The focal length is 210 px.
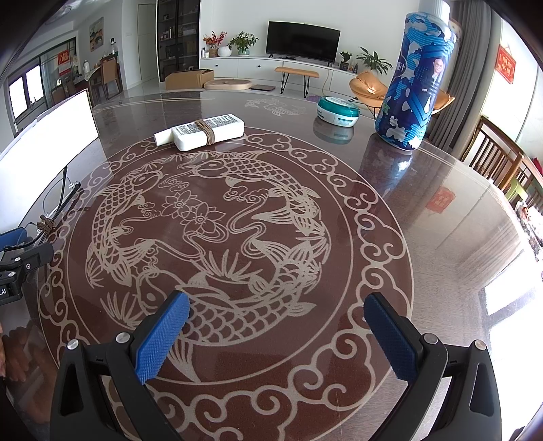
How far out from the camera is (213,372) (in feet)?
0.300

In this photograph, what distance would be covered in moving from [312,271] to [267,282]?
0.101 ft

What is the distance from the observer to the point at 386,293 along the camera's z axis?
0.129 metres

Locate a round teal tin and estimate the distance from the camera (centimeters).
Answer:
(338, 110), 27.5 centimeters

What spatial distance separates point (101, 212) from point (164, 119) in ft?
0.703

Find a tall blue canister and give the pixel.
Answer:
(417, 75)

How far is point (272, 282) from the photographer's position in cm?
12.9

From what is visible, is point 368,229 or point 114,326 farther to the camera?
point 368,229

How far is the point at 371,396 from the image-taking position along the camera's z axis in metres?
0.086

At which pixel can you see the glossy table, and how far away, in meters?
[441, 237], 0.169 meters

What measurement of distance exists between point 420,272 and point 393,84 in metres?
0.278

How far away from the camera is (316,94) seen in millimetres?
2117

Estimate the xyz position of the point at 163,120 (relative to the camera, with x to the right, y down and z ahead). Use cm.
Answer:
(-18.5, -18.8, 27.4)

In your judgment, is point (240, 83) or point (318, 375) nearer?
point (318, 375)

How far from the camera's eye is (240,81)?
208.4cm

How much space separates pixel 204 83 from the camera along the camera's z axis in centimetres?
205.0

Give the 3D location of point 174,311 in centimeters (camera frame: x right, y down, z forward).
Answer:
(-5.0, 3.9, 9.0)

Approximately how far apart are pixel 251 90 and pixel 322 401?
2.598 metres

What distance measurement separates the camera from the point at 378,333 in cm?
8.7

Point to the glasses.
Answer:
(51,217)

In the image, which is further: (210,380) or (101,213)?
(101,213)
